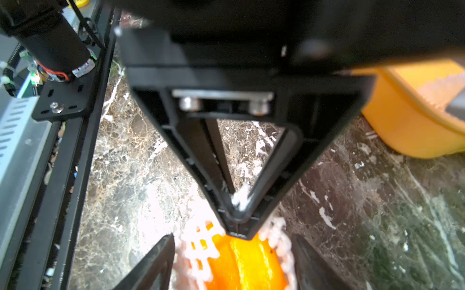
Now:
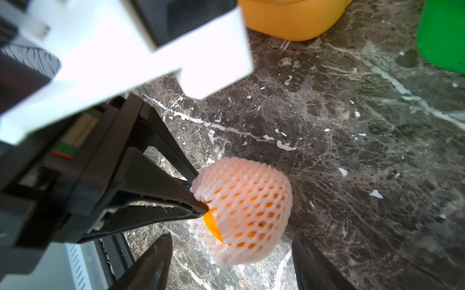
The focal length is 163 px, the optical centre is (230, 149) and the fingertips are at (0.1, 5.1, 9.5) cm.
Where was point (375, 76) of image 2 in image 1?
[434, 229]
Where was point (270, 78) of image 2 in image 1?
[344, 149]
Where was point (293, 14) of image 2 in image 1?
[409, 123]
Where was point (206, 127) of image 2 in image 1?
[259, 134]
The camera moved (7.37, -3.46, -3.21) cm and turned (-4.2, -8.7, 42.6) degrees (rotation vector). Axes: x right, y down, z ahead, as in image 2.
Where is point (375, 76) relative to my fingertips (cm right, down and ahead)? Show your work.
Match in image 1: (434, 229)
Lens distortion: small
Corrected for the turn = (434, 229) rotated by (4.2, 8.7, -42.6) degrees = (510, 26)
Shift in x = 510 - 375 = 135 px
Pixels from centre = 510 - 230 = 280 px
Depth = (focal length * move right - pixels from centre * move ahead) / shift = (163 * 7.37 - 280 * (-3.21)) / 135 = (1201.31 - (-898.8)) / 135 = 2100.11 / 135 = 15.6 cm
Right of the camera ~ 13.9 cm
Down from the camera ~ -6.5 cm
Offset = (right, down, depth) - fingertips = (13.9, -6.5, 15.6) - (0.1, 5.1, 9.5) = (13.8, -11.6, 6.1) cm
Between the fingers? no
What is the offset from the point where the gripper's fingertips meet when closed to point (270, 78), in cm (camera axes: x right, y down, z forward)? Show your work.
Match in image 1: (344, 149)
Lens distortion: small
Corrected for the turn = (344, 149) rotated by (4.2, 8.7, -42.6) degrees = (346, 39)
Shift in x = 346 - 270 = 76 px
Pixels from centre = 346 - 230 = 116 px
Depth = (focal length * move right - pixels from centre * move ahead) / shift = (163 * 7.37 - 116 * (-3.21)) / 76 = (1201.31 - (-372.36)) / 76 = 1573.67 / 76 = 20.7 cm
Right of the camera ~ 5.1 cm
Down from the camera ~ -8.3 cm
Offset = (right, down, depth) - fingertips = (5.1, -8.3, 20.7) - (0.1, 5.1, 9.5) = (5.0, -13.4, 11.2) cm
Between the fingers? no
